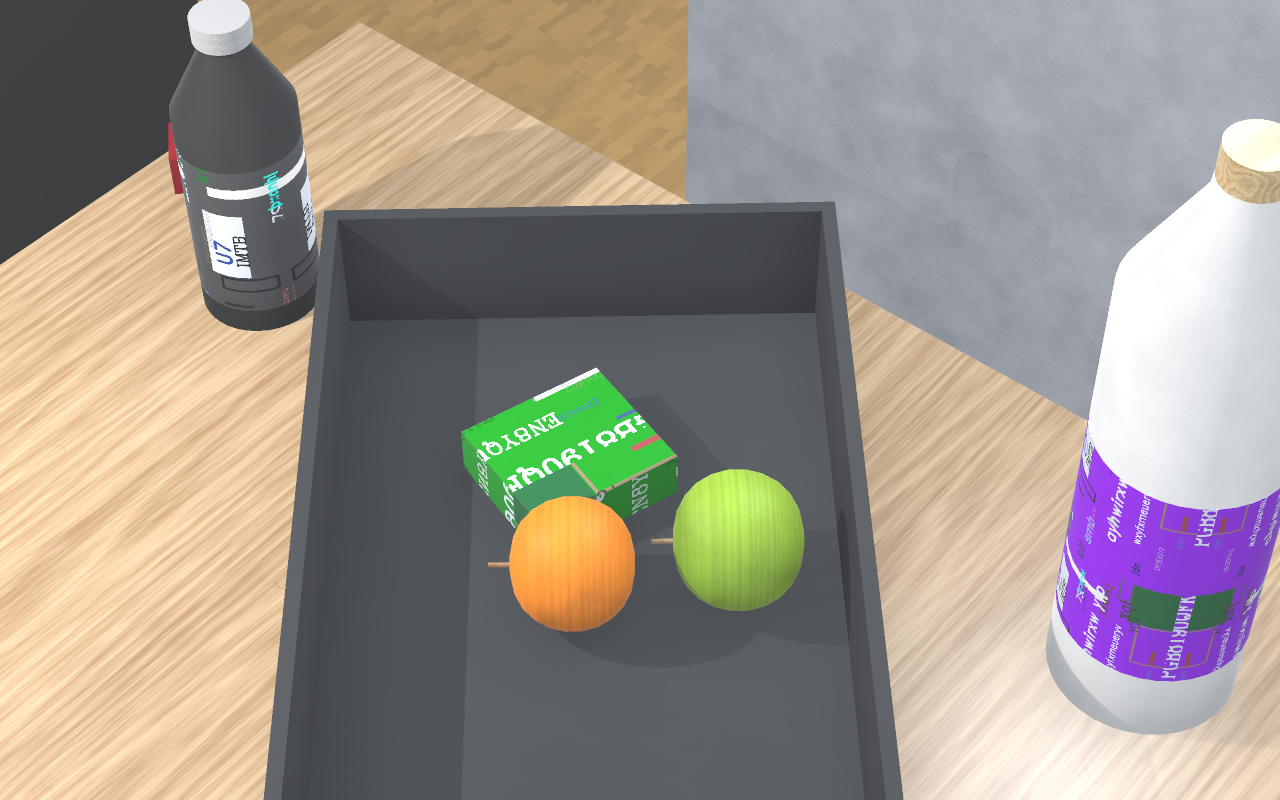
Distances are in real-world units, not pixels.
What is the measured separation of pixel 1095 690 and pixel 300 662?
1.164ft

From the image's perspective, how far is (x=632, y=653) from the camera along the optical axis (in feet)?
3.69

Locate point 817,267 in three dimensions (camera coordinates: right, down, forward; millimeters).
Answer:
(92, -69, 1256)

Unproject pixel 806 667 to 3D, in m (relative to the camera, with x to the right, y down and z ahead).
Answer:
(0.077, 0.124, 1.117)

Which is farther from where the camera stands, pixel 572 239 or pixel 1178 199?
pixel 1178 199

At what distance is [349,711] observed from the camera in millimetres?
1101

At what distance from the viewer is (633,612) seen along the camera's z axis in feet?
3.74

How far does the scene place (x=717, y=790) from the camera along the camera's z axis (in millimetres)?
1071

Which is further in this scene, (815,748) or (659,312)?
(659,312)

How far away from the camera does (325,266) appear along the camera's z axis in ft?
3.94

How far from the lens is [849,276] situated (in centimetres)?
183.2

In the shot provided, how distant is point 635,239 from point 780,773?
0.30 metres

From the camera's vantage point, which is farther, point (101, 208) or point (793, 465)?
point (101, 208)

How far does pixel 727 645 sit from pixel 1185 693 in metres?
0.21

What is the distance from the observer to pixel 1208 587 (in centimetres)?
101.9

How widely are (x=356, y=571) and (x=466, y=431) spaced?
3.45 inches

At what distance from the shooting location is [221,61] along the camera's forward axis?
117.0cm
